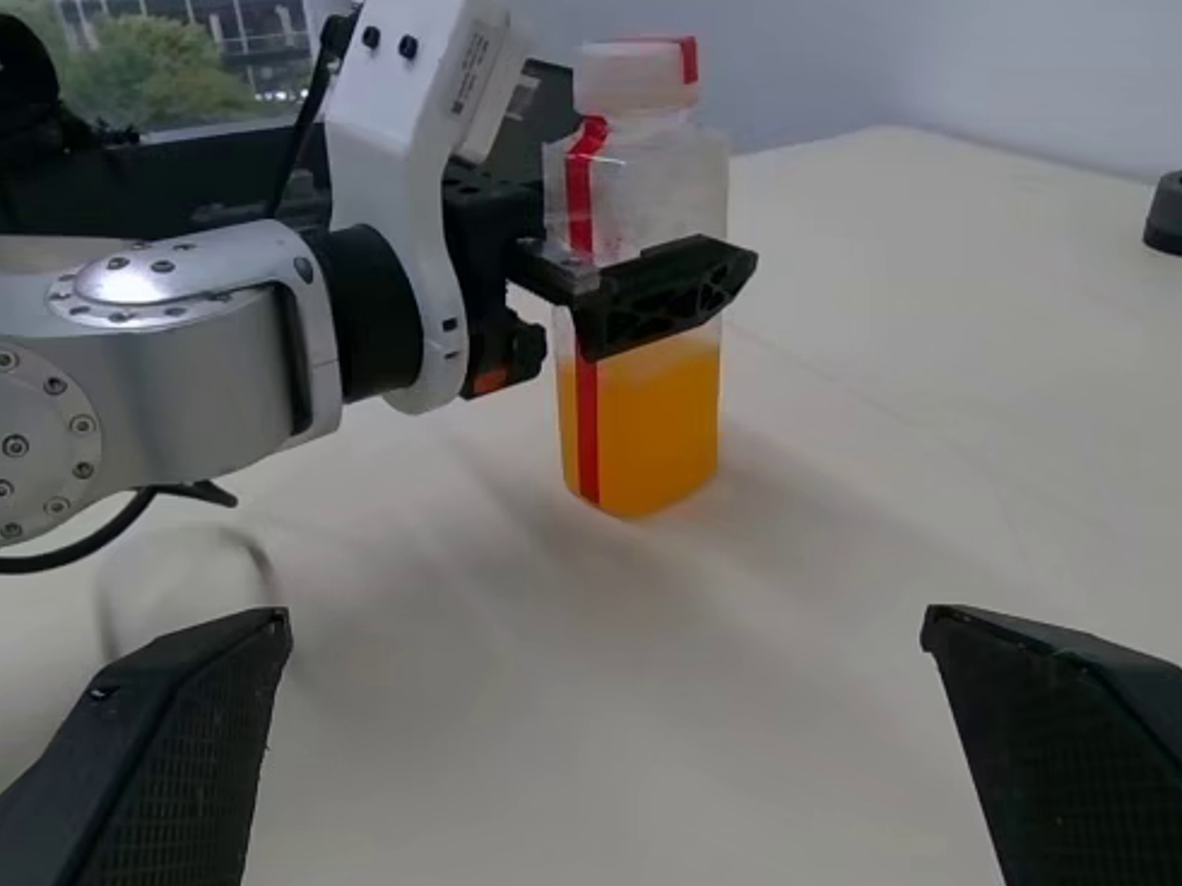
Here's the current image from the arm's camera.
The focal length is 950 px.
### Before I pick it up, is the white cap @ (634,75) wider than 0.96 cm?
Yep.

